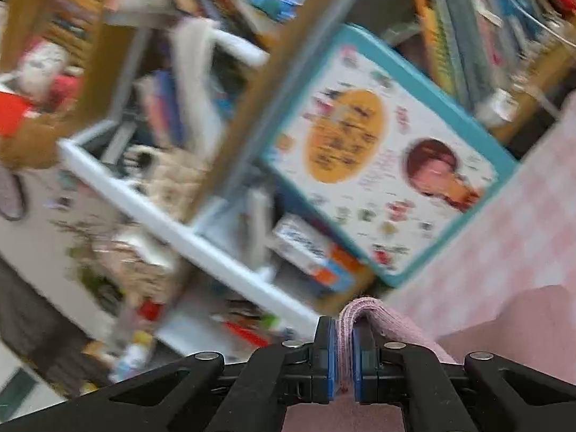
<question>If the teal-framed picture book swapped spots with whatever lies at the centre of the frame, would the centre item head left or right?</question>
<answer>Right</answer>
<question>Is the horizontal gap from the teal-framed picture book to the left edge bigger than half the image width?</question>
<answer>Yes</answer>
